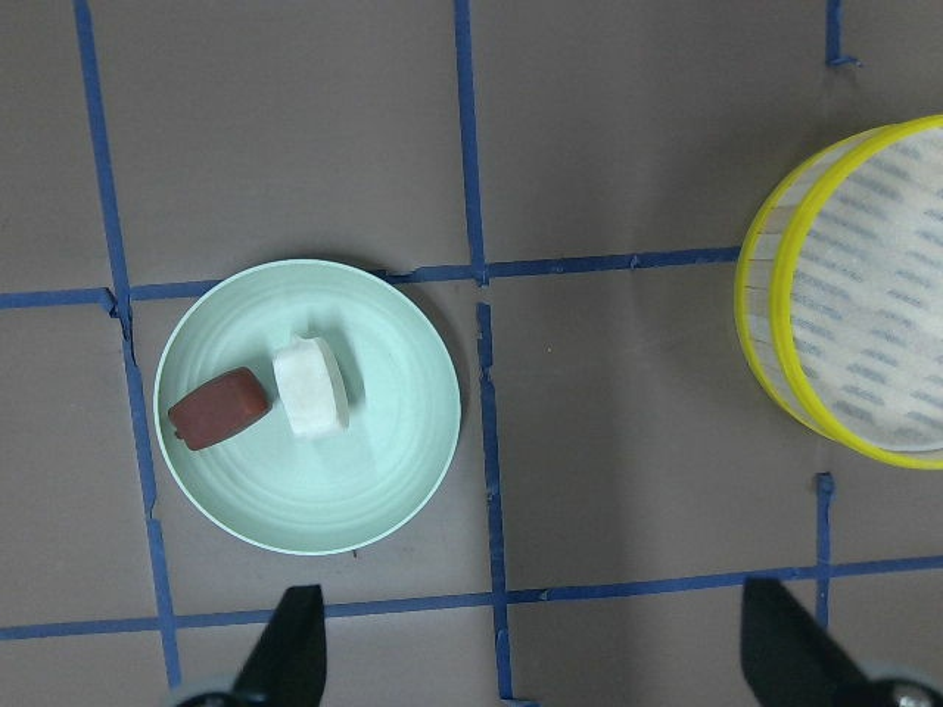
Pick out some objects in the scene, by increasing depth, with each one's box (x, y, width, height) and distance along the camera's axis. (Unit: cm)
1. white block: [273, 336, 76, 103], 43.7 cm
2. yellow rimmed basket: [735, 115, 208, 355], 45.0 cm
3. light green plate: [153, 261, 307, 294], 48.0 cm

